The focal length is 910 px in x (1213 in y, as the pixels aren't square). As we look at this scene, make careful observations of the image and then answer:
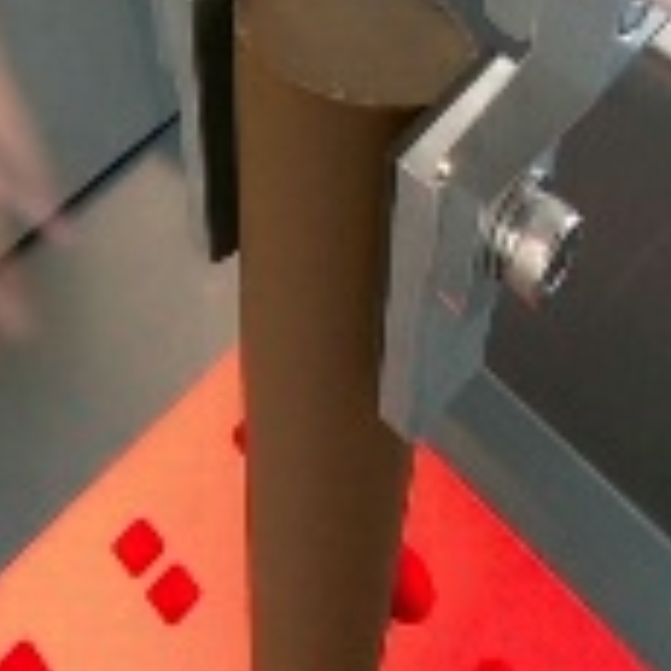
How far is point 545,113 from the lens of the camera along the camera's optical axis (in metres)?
0.112

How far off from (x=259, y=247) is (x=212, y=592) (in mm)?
256

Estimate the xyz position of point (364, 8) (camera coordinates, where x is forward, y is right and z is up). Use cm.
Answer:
(12.9, 0.4, 3.3)

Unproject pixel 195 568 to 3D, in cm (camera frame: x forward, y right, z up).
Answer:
(38.0, -6.0, -7.5)

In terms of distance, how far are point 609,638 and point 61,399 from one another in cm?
29.4

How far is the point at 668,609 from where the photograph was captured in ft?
1.391

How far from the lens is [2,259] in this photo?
0.538 metres

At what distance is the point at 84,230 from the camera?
0.549 meters

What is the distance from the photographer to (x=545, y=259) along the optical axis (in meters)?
0.114

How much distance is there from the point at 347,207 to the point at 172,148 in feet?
1.563

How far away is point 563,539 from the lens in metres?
0.444

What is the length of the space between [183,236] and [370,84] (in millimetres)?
438

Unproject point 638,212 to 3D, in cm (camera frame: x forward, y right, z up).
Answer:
(40.9, 13.1, 3.9)

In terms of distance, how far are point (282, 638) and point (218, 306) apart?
325 millimetres

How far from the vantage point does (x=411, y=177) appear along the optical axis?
112mm

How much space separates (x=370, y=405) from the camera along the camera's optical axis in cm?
15.4

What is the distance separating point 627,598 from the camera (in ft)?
1.403
